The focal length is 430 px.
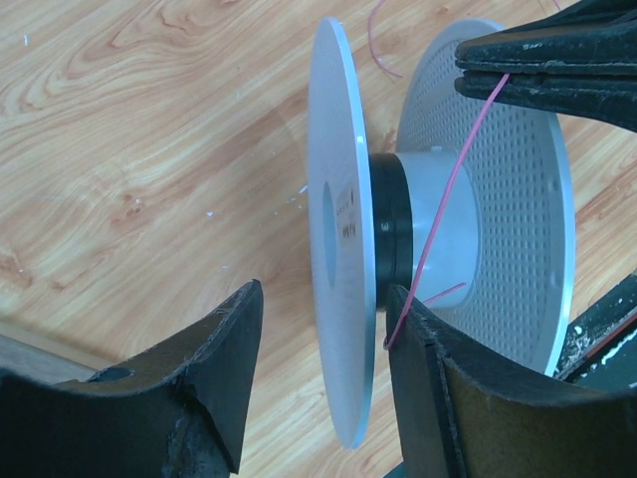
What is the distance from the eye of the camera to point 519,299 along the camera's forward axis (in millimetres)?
154

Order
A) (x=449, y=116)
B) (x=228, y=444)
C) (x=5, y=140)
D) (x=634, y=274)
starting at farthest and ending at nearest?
1. (x=634, y=274)
2. (x=5, y=140)
3. (x=449, y=116)
4. (x=228, y=444)

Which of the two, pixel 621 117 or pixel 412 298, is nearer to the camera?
pixel 621 117

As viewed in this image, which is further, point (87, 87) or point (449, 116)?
point (87, 87)

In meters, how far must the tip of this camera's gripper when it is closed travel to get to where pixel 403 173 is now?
0.07

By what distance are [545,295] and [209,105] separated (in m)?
0.26

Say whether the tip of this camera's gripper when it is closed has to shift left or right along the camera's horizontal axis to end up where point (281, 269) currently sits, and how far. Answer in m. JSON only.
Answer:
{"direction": "left", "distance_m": 0.029}

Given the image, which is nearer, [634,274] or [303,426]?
[303,426]

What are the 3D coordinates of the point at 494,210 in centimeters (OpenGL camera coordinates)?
(6.9, 1.1, -16.8)

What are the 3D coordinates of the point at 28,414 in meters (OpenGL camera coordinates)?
(-0.025, -0.015, -0.038)

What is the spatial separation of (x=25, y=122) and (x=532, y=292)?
0.33 metres

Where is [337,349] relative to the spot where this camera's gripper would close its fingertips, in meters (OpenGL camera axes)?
(0.006, -0.027, -0.029)

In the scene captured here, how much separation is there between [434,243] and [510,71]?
8.4 centimetres

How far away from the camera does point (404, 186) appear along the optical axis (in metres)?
0.18

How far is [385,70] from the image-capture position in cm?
32.7

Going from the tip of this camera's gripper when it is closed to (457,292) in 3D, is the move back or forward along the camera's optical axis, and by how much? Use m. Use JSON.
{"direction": "forward", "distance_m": 0.041}

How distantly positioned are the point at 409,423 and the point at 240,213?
23.3cm

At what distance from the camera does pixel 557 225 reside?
0.13 metres

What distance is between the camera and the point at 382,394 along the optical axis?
323mm

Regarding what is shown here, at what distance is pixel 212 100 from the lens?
1.031 feet

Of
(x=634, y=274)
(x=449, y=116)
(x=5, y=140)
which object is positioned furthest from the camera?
(x=634, y=274)

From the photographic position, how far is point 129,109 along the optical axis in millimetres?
309

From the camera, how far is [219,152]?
314 millimetres

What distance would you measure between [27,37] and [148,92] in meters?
0.09

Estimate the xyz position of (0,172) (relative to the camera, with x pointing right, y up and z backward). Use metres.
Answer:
(-0.220, 0.046, -0.300)

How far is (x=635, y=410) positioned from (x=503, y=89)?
0.10 m

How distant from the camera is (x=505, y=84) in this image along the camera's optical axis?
11.9 centimetres
